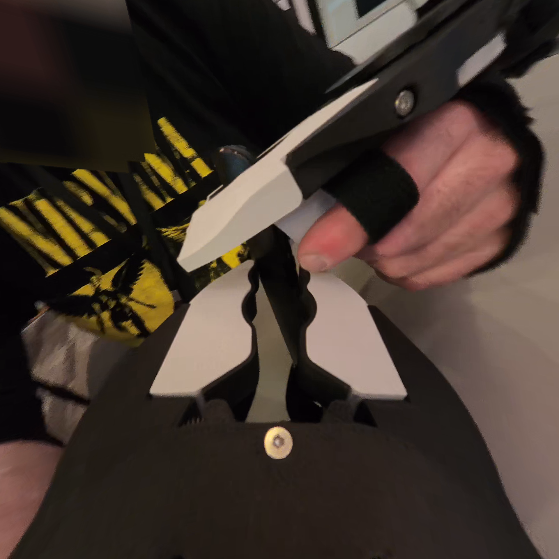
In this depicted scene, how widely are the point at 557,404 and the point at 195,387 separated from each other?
0.184 metres

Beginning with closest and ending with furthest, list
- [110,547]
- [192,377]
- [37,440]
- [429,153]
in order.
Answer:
[110,547]
[192,377]
[429,153]
[37,440]

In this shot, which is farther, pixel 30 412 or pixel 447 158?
pixel 30 412

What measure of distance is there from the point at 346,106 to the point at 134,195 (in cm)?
28.3

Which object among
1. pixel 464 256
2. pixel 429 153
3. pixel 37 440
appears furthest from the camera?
pixel 37 440

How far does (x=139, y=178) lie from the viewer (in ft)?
0.905

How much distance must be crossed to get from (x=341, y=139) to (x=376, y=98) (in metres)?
0.014

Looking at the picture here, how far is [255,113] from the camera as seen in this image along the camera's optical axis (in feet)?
1.005

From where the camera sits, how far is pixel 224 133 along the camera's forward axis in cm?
30.1

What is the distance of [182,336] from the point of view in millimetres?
79

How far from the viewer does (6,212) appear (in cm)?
23.9

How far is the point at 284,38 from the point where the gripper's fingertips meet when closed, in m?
0.292

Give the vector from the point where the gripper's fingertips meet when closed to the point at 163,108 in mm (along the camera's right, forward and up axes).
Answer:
(-133, 124, 186)

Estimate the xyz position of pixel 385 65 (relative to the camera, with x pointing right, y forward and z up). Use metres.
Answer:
(0.041, 0.090, 0.082)

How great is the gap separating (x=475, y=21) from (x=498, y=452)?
0.184 m

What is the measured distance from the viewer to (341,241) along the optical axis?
0.311ft

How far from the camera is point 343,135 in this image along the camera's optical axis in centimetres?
7.2

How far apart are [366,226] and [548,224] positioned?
0.216 meters

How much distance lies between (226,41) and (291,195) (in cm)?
30.1

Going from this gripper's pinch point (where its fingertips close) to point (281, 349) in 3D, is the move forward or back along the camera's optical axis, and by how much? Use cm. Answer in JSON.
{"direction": "forward", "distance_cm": 9.2}

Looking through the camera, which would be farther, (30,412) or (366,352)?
(30,412)

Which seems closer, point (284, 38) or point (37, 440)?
point (37, 440)

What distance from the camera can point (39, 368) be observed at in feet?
8.168

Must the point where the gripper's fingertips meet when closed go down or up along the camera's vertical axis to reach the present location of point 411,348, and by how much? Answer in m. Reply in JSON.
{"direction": "down", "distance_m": 0.031}

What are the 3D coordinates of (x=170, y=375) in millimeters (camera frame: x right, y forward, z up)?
(-31, 66, -27)

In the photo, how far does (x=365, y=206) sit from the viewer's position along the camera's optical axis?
86 millimetres

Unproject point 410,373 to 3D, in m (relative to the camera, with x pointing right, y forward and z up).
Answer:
(0.038, 0.068, -0.027)
